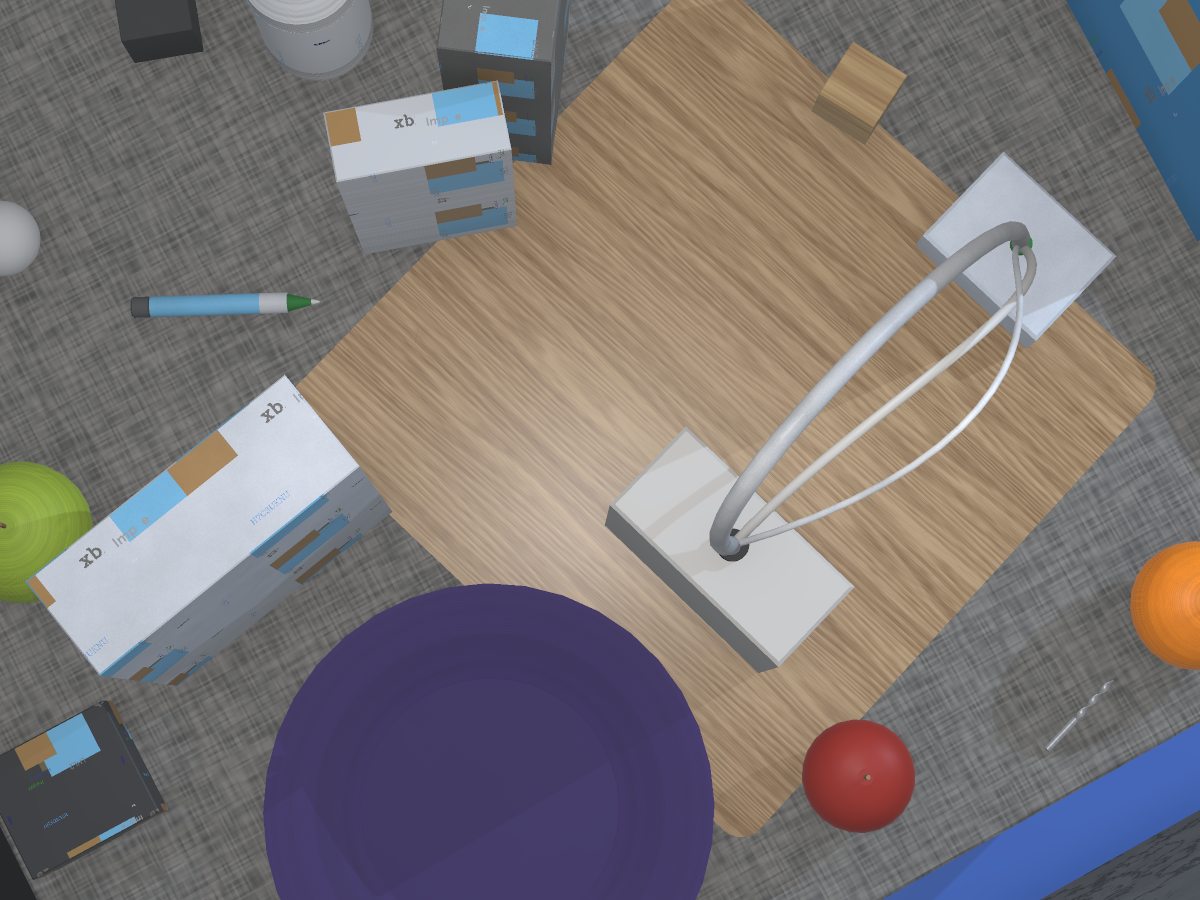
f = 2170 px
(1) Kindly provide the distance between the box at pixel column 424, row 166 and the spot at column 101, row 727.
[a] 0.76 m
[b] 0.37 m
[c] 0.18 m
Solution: b
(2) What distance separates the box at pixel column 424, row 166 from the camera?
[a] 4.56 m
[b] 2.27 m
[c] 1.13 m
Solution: c
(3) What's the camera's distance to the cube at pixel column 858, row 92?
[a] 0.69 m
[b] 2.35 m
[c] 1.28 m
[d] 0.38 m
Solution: c
